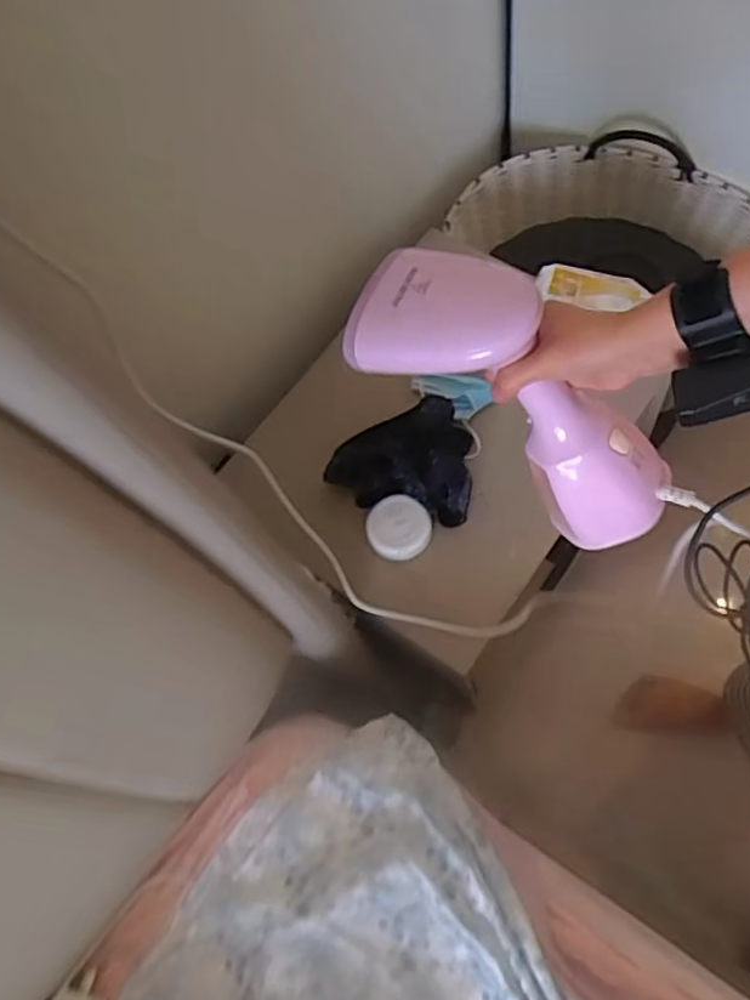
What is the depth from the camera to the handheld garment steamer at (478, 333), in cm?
56.6
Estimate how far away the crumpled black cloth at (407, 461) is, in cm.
82.0
